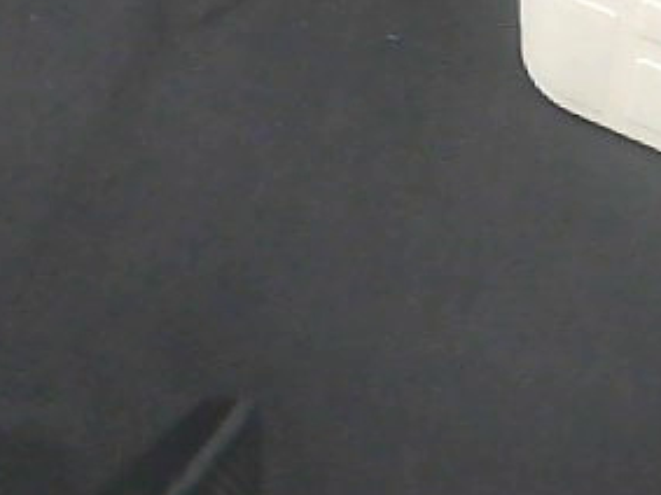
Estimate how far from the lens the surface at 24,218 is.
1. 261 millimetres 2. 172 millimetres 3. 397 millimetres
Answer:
3. 397 millimetres
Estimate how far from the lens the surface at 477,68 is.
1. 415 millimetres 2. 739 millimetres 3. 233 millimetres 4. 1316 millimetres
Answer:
1. 415 millimetres
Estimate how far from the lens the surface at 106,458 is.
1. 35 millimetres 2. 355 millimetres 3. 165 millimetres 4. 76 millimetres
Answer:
2. 355 millimetres
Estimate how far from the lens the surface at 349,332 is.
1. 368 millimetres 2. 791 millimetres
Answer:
1. 368 millimetres
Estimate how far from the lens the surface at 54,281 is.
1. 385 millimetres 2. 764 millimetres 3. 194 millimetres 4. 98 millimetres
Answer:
1. 385 millimetres
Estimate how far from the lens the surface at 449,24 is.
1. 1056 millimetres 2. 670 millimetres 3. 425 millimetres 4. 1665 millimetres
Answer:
3. 425 millimetres
